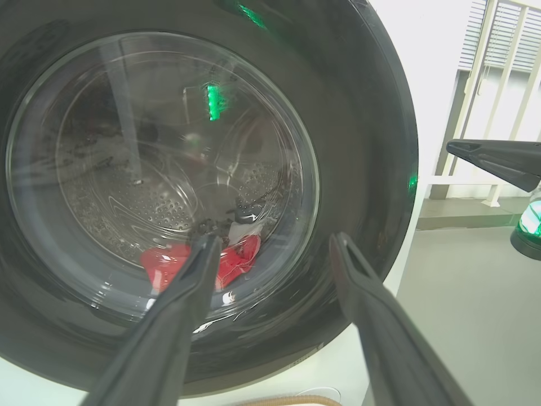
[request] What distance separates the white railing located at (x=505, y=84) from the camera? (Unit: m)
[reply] 1.086 metres
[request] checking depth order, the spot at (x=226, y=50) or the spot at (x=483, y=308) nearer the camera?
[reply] the spot at (x=226, y=50)
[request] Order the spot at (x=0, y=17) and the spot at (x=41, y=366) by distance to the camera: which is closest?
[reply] the spot at (x=0, y=17)
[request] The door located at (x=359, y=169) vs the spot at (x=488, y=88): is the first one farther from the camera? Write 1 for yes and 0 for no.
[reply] 0
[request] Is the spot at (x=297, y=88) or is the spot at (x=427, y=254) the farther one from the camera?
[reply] the spot at (x=427, y=254)
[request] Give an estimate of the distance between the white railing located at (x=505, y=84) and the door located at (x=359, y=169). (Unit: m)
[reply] 1.301 metres
